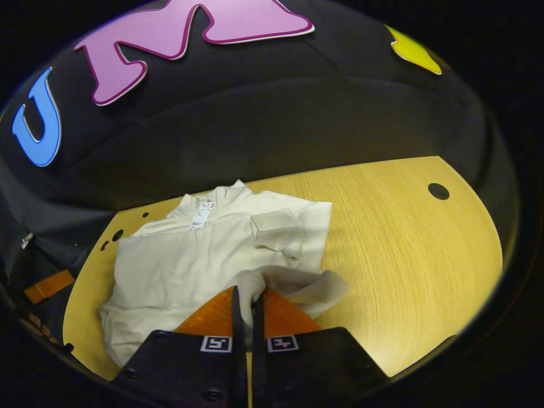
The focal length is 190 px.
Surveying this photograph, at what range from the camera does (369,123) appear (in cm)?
29.2

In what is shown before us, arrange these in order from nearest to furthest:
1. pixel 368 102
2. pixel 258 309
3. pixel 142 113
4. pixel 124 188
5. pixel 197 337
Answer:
1. pixel 197 337
2. pixel 258 309
3. pixel 142 113
4. pixel 368 102
5. pixel 124 188

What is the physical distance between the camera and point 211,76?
19.7cm

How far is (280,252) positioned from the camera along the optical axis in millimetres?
248

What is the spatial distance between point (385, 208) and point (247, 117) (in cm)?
30.1

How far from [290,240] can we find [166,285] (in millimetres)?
223

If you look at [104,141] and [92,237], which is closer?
[104,141]

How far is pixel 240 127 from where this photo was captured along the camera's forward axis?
29.2 centimetres

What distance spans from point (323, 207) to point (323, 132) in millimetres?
159

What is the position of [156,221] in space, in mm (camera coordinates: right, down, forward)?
(-276, 48, 373)

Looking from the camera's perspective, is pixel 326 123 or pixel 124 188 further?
pixel 124 188

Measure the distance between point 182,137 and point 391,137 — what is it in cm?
43.7

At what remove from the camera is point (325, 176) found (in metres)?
0.392

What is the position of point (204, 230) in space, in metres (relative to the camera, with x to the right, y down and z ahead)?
(-0.129, 0.059, 0.328)

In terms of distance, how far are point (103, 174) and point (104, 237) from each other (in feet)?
0.899

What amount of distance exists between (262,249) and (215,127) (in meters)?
0.244

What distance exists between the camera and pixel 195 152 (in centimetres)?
32.4

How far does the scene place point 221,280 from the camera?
238 mm

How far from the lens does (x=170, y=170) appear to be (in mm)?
355

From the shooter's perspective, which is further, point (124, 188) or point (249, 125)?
point (124, 188)

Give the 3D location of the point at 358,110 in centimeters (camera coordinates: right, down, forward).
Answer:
(16.9, -19.5, 26.8)

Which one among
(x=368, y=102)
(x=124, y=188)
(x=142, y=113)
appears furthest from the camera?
(x=124, y=188)

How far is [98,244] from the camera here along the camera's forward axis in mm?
380
